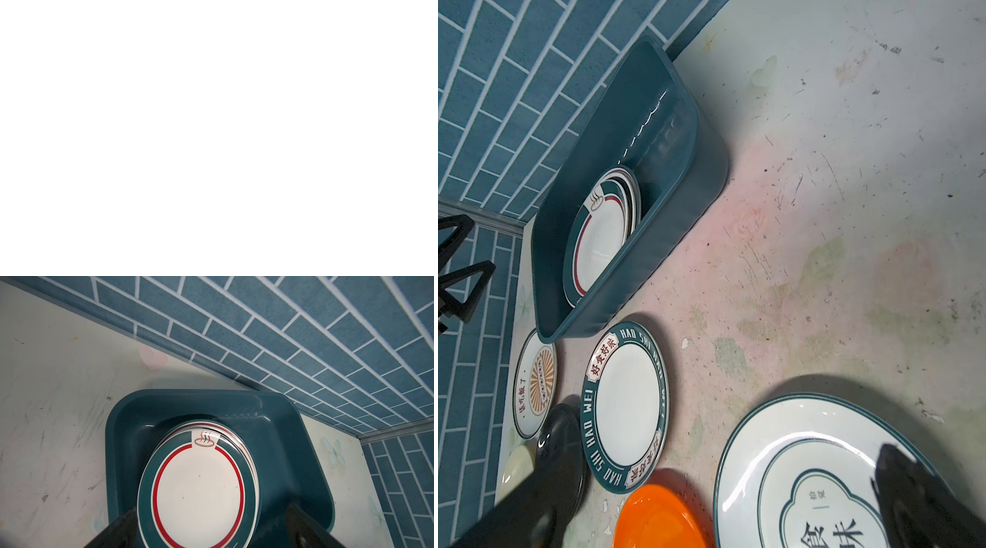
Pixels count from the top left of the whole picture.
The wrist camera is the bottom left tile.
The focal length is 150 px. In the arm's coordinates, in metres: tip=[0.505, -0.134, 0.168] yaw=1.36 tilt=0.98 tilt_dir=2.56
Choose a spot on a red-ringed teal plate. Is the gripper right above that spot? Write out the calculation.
Red-ringed teal plate: at (199, 488)
Spot straight below the gripper: (161, 505)
Error right in the image ≈ 0.057 m
Error up in the image ≈ 0.021 m
Image right, in the arm's axes = (cos(yaw), sin(yaw)) = (cos(1.36), sin(1.36)) = (0.209, 0.978)
Image up, in the arm's axes = (-sin(yaw), cos(yaw)) = (-0.978, 0.209)
Move = error right × image right + error up × image up = 0.057 × (0.209, 0.978) + 0.021 × (-0.978, 0.209) = (-0.009, 0.060) m
Goal = tip + move = (0.505, -0.134) + (-0.009, 0.060) = (0.496, -0.074) m
Length of the move = √((-0.009)² + 0.060²) = 0.061 m
Lined up (within 0.02 m)? 0.061 ≥ 0.02, so no
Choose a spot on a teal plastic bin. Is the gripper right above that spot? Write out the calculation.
Teal plastic bin: at (293, 455)
Spot straight below the gripper: (161, 505)
Error right in the image ≈ 0.274 m
Error up in the image ≈ 0.086 m
Image right, in the arm's axes = (cos(yaw), sin(yaw)) = (cos(1.36), sin(1.36)) = (0.209, 0.978)
Image up, in the arm's axes = (-sin(yaw), cos(yaw)) = (-0.978, 0.209)
Move = error right × image right + error up × image up = 0.274 × (0.209, 0.978) + 0.086 × (-0.978, 0.209) = (-0.027, 0.286) m
Goal = tip + move = (0.505, -0.134) + (-0.027, 0.286) = (0.478, 0.152) m
Length of the move = √((-0.027)² + 0.286²) = 0.287 m
Lined up (within 0.02 m)? 0.287 ≥ 0.02, so no
